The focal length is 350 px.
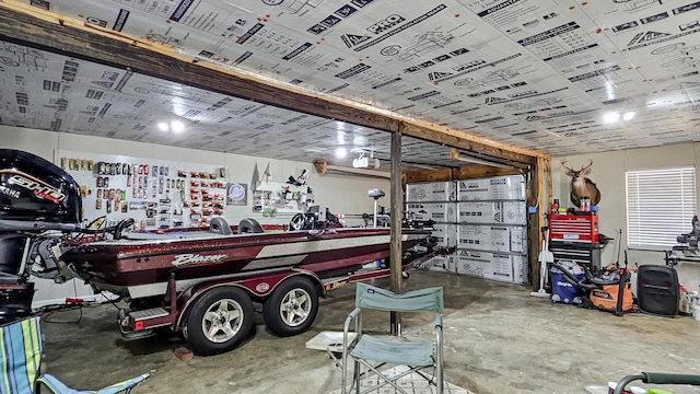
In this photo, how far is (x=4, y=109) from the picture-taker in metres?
4.02

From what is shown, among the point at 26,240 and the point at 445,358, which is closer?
the point at 26,240

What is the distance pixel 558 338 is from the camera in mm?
3926

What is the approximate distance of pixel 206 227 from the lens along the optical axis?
15.6ft

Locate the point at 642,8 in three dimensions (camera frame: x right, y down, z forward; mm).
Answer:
(1722, -1111, 2057)

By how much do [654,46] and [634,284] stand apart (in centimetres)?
433

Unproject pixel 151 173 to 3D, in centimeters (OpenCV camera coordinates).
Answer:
(-325, -39, 572)

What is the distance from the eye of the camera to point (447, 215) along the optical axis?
8.34 metres

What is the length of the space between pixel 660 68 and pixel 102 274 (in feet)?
16.8

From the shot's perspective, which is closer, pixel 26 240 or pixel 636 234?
pixel 26 240

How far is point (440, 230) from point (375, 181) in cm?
208

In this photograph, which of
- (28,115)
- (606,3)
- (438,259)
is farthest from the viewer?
(438,259)

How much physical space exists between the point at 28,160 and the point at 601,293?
6.91 m

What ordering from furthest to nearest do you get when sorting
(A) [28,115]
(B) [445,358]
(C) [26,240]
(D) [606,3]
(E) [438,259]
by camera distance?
1. (E) [438,259]
2. (A) [28,115]
3. (B) [445,358]
4. (C) [26,240]
5. (D) [606,3]

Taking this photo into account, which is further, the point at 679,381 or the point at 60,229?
the point at 60,229

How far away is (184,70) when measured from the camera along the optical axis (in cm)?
257

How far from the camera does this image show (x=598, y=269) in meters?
5.73

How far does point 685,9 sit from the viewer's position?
2070 mm

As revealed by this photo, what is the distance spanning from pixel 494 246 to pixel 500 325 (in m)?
3.36

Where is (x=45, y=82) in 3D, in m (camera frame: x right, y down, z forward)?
(-2.76, -1.03, 3.16)

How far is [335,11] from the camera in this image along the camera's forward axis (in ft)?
6.81

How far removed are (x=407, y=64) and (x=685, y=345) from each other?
13.9ft

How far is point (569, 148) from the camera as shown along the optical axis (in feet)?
20.4
